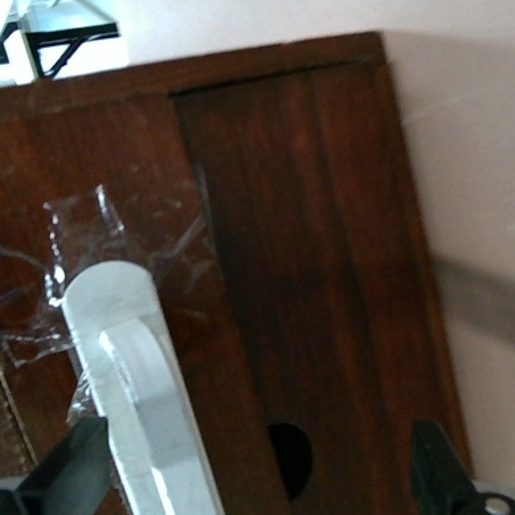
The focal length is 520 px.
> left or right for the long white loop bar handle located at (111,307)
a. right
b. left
b.
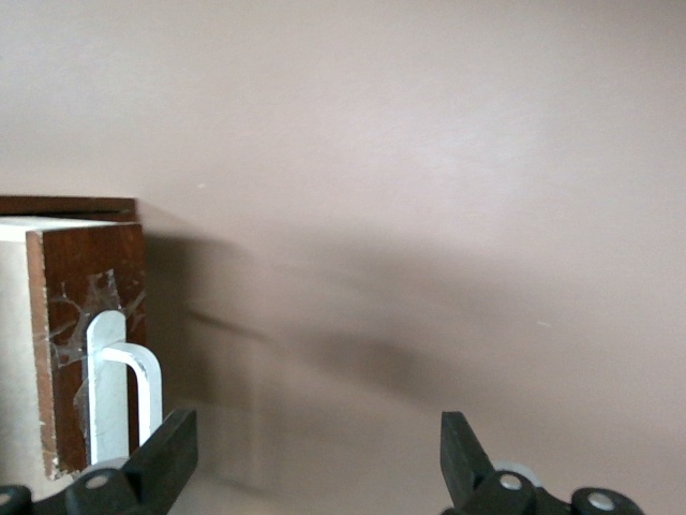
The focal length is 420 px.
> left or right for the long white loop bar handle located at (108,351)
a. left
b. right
a.
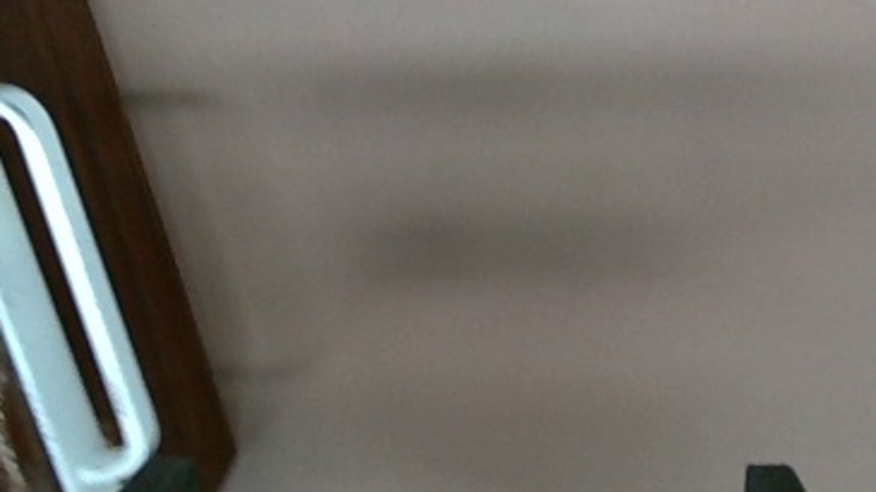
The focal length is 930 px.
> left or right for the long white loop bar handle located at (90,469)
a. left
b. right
a.
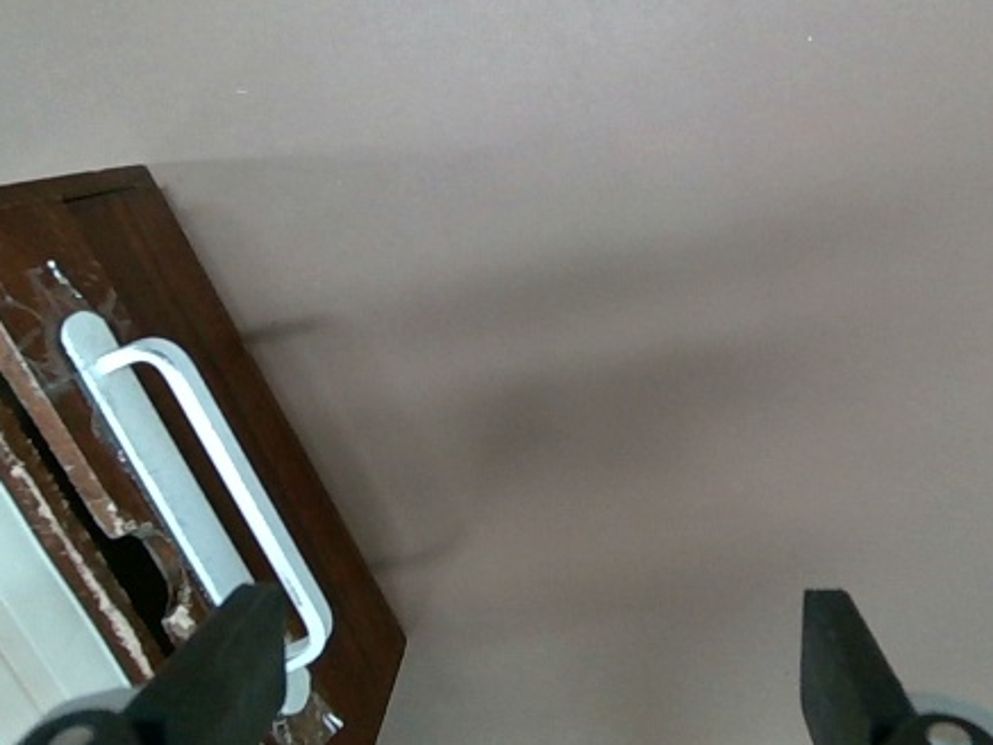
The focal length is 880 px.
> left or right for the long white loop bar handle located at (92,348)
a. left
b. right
a.
